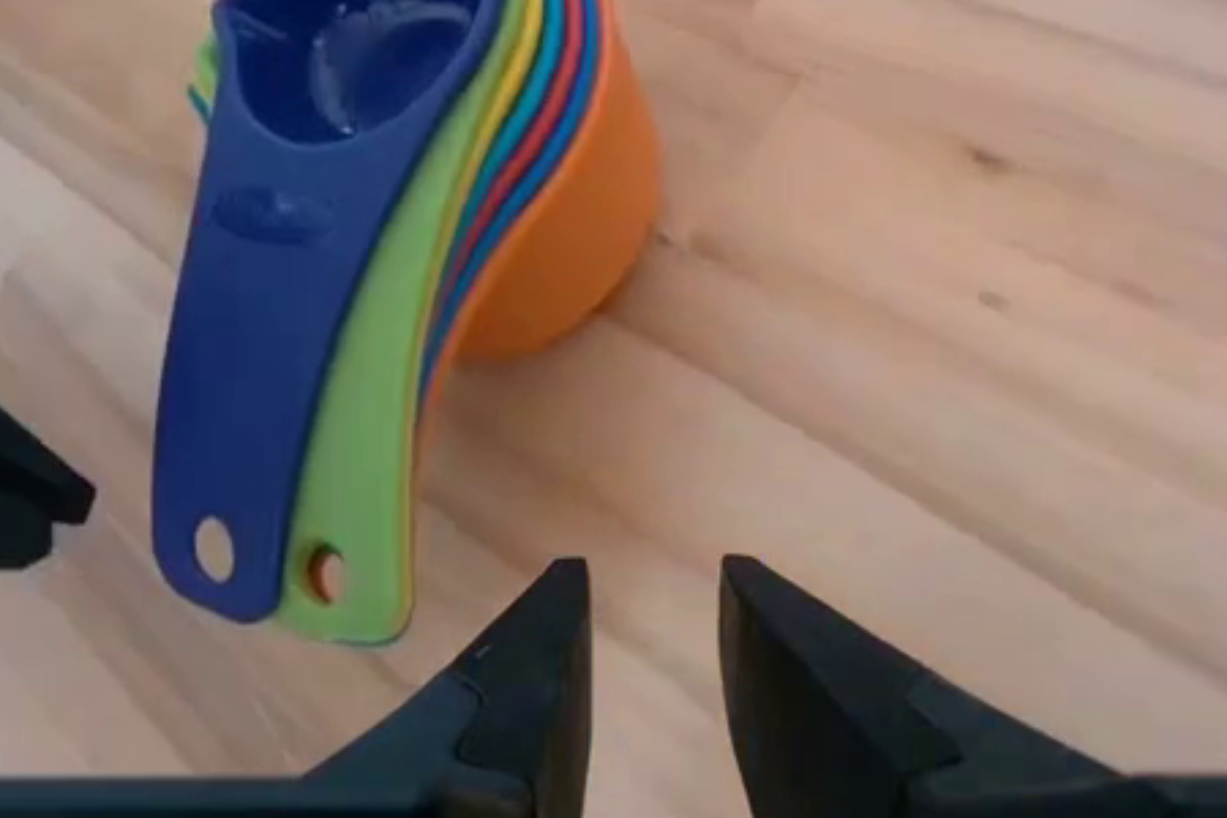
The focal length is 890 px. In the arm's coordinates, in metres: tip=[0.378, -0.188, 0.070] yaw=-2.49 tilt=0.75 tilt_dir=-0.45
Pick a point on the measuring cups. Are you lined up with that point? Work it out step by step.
Measuring cups: at (429, 164)
Going straight down, the gripper lands at: (770, 628)
Gap right in the picture ≈ -0.035 m
Gap up in the picture ≈ 0.066 m
Picture right, in the arm's axes = (cos(yaw), sin(yaw)) = (cos(-2.49), sin(-2.49)) = (-0.795, -0.606)
Picture up, in the arm's axes = (-sin(yaw), cos(yaw)) = (0.606, -0.795)
Move = gap right × picture right + gap up × picture up = -0.035 × (-0.795, -0.606) + 0.066 × (0.606, -0.795) = (0.068, -0.031) m
New position = tip + move = (0.378, -0.188) + (0.068, -0.031) = (0.446, -0.219) m
Distance to move = √(0.068² + (-0.031)²) = 0.075 m
Lined up (within 0.02 m)? 0.075 ≥ 0.02, so no
